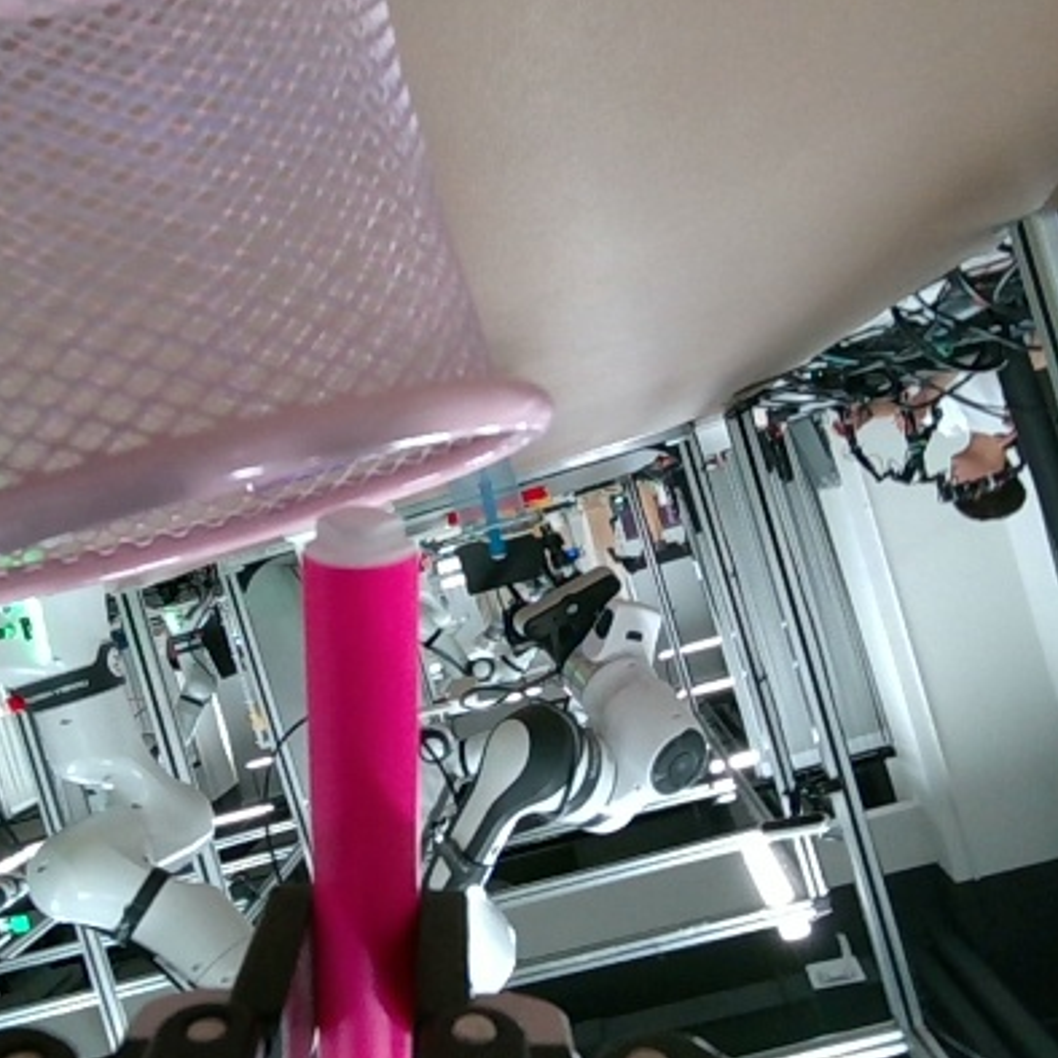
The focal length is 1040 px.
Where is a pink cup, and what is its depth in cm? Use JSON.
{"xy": [73, 248], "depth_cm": 11.9}
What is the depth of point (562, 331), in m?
0.617
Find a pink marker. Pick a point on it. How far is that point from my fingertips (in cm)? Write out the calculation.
Where the fingertips would meet: at (364, 947), depth ~ 16.4 cm
Pink marker: at (361, 809), depth ~ 13.3 cm
Forward = object depth - fingertip depth = 13.3 - 16.4 = -3.1 cm
Right of the fingertips ~ 0.2 cm
Down from the fingertips ~ -3.0 cm
Straight-line distance = sqrt(forward**2 + right**2 + down**2) = sqrt((-3.1)**2 + 0.2**2 + (-3.0)**2) = 4.3 cm
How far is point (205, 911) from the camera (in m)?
1.157
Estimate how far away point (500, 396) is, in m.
0.127
